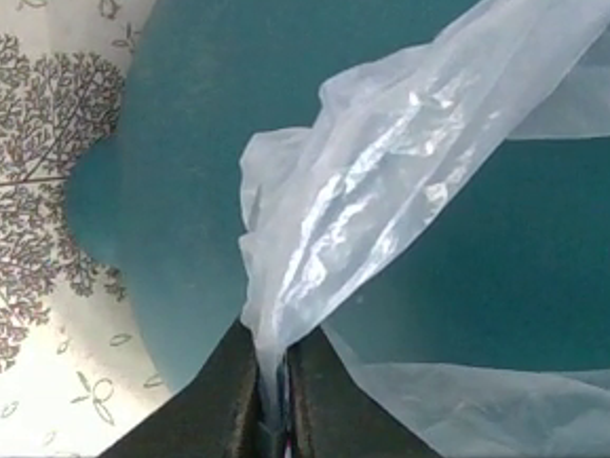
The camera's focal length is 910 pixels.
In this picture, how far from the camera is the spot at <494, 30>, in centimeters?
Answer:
12cm
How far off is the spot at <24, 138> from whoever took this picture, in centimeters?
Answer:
23cm
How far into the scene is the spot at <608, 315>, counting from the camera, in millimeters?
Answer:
142mm
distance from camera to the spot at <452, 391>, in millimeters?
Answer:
154mm
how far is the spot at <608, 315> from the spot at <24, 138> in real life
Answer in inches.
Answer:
6in
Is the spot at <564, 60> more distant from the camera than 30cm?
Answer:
Nope
